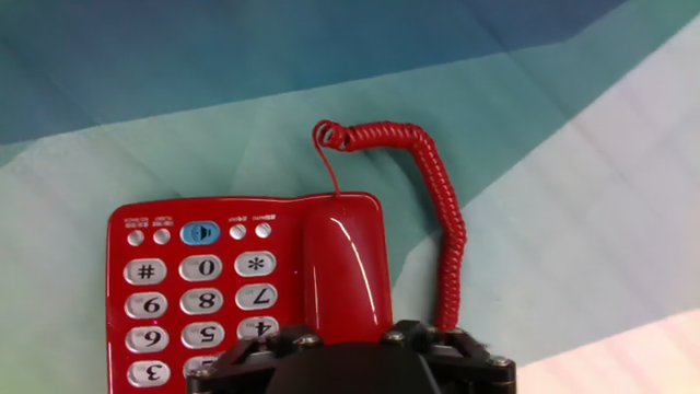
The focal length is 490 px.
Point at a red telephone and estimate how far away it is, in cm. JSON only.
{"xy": [232, 267], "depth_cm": 27.6}
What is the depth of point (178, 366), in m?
0.270
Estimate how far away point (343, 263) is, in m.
0.274
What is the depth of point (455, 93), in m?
0.313
